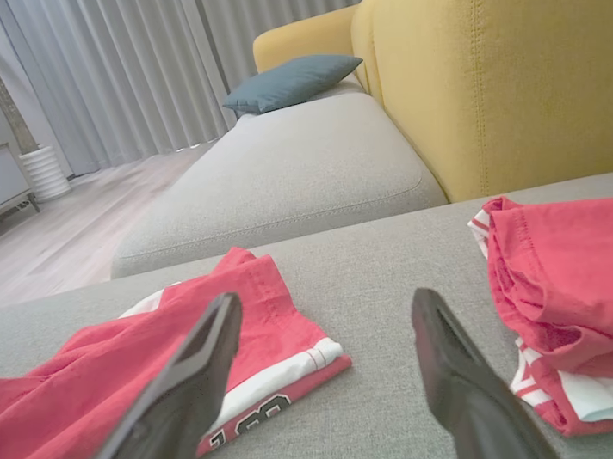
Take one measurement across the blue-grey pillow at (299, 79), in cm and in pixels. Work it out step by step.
Physical size: about 55.2 cm
Opposite edges: (232, 109), (354, 56)
Size in pixels = sqrt((354 - 232)^2 + (109 - 56)^2) = 133 px
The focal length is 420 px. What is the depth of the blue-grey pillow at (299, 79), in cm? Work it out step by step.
Distance from the camera = focal length * physical size / size in pixels = 420 * 55.2 / 133 = 174.3 cm
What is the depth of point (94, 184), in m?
3.349
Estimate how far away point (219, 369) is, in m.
0.086
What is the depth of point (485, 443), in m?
0.070
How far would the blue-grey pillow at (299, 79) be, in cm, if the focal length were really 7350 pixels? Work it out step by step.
Distance from the camera = focal length * physical size / size in pixels = 7350 * 55.2 / 133 = 3050.5 cm
